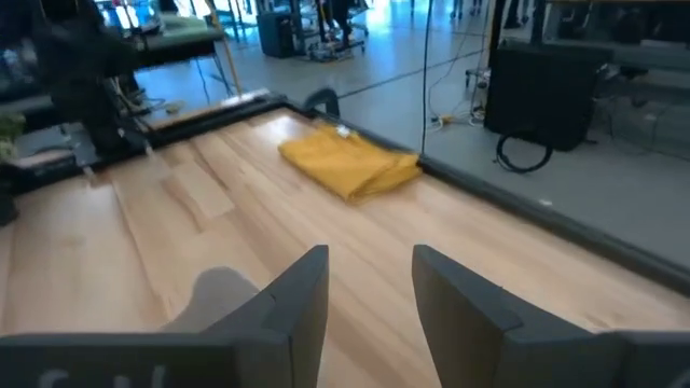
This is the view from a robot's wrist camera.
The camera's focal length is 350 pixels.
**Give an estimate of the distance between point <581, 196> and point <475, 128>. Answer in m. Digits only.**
0.94

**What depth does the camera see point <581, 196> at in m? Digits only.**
1.81

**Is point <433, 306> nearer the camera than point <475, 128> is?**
yes

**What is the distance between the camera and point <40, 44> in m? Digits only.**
0.42

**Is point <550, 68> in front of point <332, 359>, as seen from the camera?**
no

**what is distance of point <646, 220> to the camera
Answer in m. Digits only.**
1.62

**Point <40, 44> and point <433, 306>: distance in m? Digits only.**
0.55

